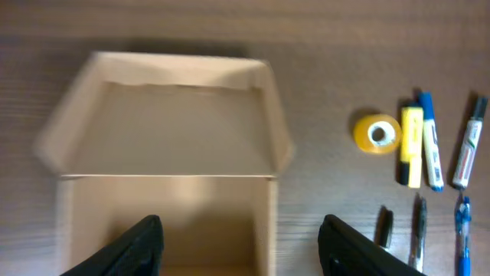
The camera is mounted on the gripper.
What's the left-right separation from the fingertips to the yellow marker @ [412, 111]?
Right by 9.1 in.

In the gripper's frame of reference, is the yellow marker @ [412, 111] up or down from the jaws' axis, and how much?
Down by 1.8 in.

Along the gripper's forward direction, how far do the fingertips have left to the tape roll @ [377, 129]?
9.8 in.

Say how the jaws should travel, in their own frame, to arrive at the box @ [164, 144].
Left by 3.2 in / down by 1.7 in / forward by 5.9 in.

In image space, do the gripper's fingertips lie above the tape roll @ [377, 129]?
No.

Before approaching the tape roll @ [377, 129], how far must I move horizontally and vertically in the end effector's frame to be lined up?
Right by 7.3 in / down by 2.7 in.

